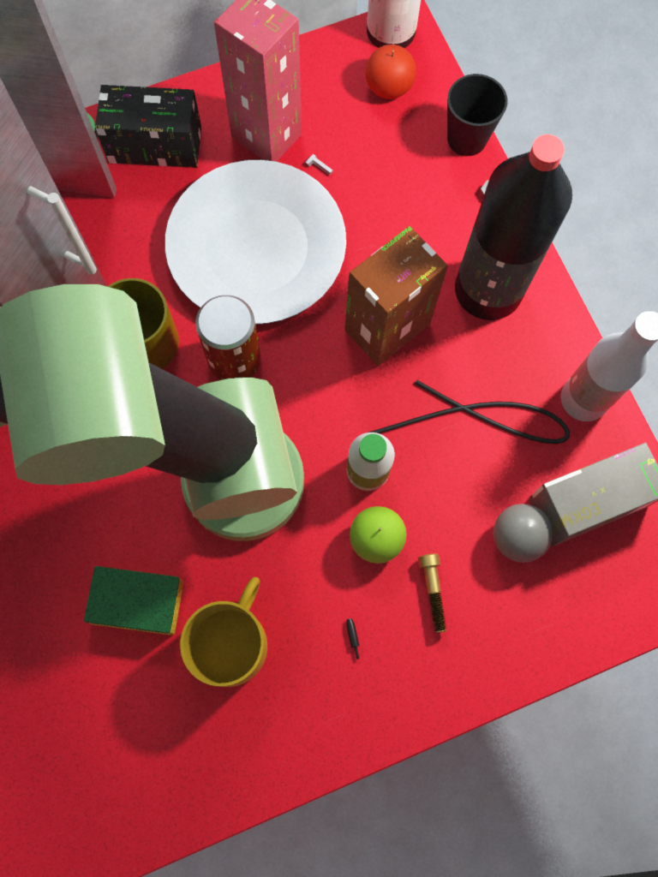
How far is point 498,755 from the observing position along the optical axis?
162.5cm

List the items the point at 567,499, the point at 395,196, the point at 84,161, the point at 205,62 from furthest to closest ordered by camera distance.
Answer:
the point at 205,62 > the point at 395,196 > the point at 84,161 > the point at 567,499

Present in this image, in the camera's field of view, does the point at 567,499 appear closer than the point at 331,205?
Yes

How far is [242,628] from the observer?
104.7 centimetres

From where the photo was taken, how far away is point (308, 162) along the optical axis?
120.6 cm

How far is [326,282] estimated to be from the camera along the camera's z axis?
1.147 meters

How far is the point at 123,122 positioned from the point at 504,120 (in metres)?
1.090

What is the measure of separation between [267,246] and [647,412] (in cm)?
96.1

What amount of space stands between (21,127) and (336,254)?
1.445 ft

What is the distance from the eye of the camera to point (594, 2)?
206.0 cm

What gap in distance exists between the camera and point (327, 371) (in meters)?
1.136

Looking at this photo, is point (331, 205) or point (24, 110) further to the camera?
point (331, 205)

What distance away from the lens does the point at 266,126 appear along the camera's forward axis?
3.707 feet

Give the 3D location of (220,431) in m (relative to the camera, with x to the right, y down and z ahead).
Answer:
(-0.098, -0.007, 0.828)

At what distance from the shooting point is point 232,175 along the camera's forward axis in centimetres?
118.9

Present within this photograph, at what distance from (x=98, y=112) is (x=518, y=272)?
55.7cm

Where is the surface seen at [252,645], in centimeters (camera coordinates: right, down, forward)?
(-8.7, 23.5, 104.2)
